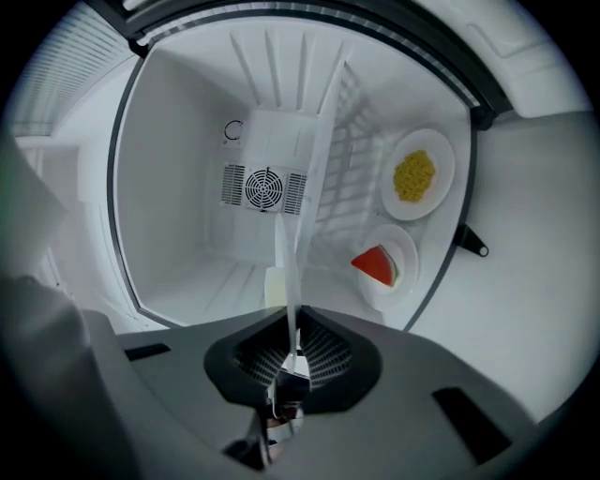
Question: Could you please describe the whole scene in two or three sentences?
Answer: The view looks into a white, box-like compartment with a dark rim, a divider and a vent on its inner surface. On the right side of the divider are two white plates, one with a yellow food and the other with a slice of watermelon. Grey and black parts of the gripper fill the bottom of the view.

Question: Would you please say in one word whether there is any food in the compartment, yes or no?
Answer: Yes

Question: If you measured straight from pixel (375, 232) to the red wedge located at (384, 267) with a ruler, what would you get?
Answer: 9.0 cm

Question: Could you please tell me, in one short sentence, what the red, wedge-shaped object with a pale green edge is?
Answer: It looks like a slice of watermelon.

